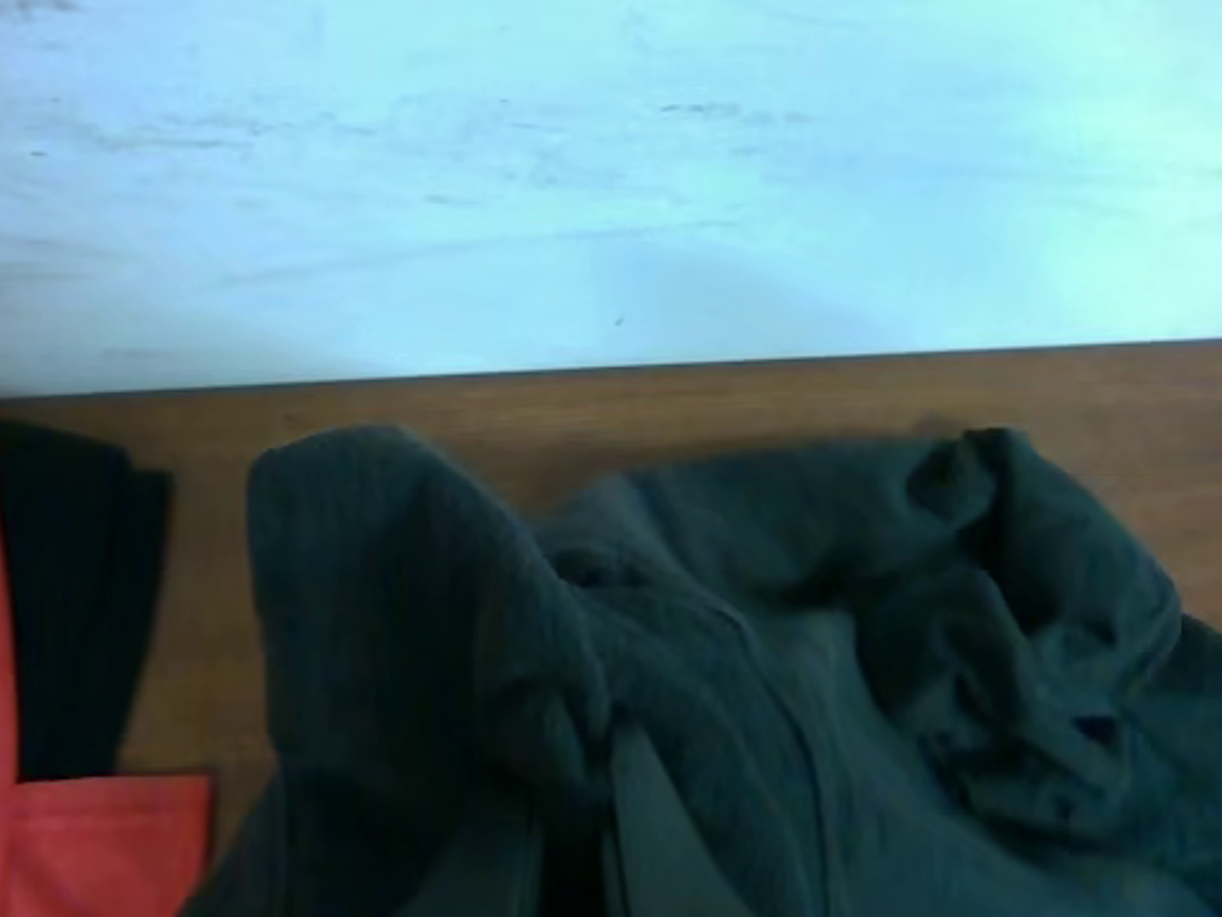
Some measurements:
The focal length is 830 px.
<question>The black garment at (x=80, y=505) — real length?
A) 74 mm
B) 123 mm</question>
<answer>B)</answer>
